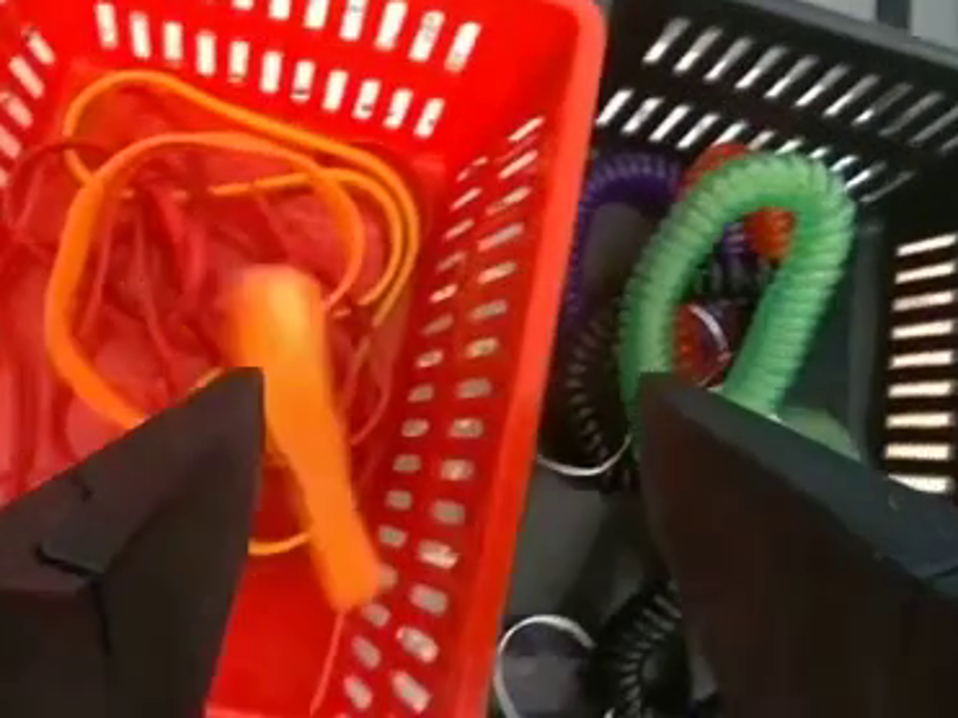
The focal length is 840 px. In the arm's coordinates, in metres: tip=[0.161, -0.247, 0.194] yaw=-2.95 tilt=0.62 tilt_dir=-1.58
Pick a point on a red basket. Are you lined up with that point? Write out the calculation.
Red basket: pixel (125, 213)
Spot straight below the gripper: (397, 423)
Error right in the picture ≈ -0.058 m
Error up in the picture ≈ 0.044 m
Picture right, in the arm's axes = (cos(yaw), sin(yaw)) = (cos(-2.95), sin(-2.95)) = (-0.982, -0.190)
Picture up, in the arm's axes = (-sin(yaw), cos(yaw)) = (0.190, -0.982)
Move = error right · picture right + error up · picture up = -0.058 · (-0.982, -0.190) + 0.044 · (0.190, -0.982) = (0.065, -0.032) m
New position = tip + move = (0.161, -0.247) + (0.065, -0.032) = (0.226, -0.279) m
Distance to move = √(0.065² + (-0.032)²) = 0.072 m
Lined up (within 0.02 m)? 0.072 ≥ 0.02, so no
